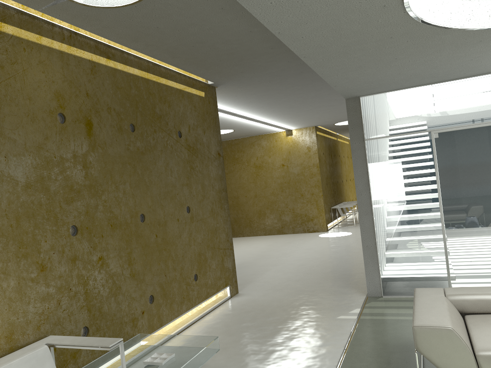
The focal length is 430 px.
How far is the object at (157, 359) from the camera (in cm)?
355.3
